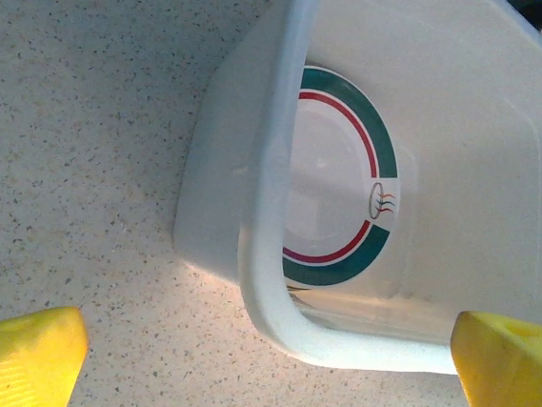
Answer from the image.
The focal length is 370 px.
Q1. Based on this photo, what's the distance between the plate near (x=338, y=184) and the spot at (x=8, y=173) (cm)? Roughly is fine.
A1. about 25 cm

Q2. I want to know how far the plate near (x=338, y=184) is from the camera. Use cm. Roughly is fine.
A2. about 33 cm

Q3. distance from camera to the spot at (x=375, y=271) (cm)? Roughly is fine.
A3. about 41 cm

Q4. is the spot at (x=8, y=173) closer than 20 cm to the camera
Write 1 for yes and 0 for no.
A4. 0

